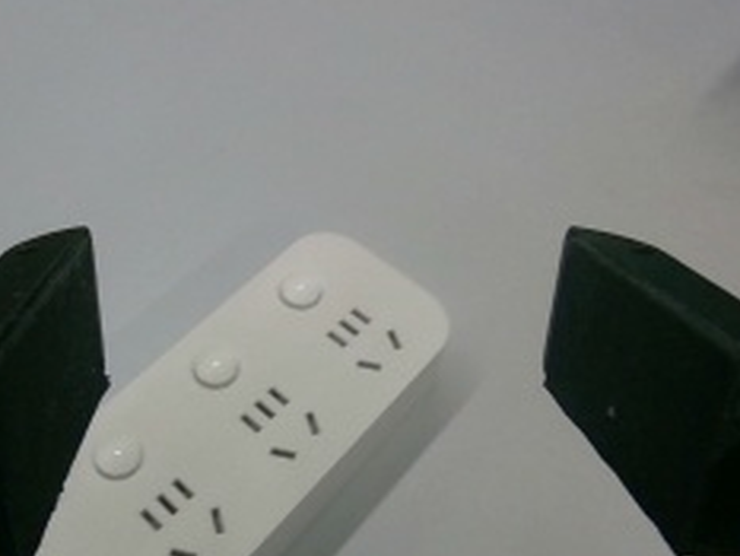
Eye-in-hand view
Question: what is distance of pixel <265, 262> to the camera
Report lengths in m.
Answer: 0.293

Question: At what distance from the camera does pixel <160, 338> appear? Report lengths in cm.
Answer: 26.4

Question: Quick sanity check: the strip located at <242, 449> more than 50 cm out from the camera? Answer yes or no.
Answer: no

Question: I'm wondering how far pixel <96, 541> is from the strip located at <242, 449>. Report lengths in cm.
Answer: 5.0

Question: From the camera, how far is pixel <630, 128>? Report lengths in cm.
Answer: 36.5

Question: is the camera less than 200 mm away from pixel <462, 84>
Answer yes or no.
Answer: no

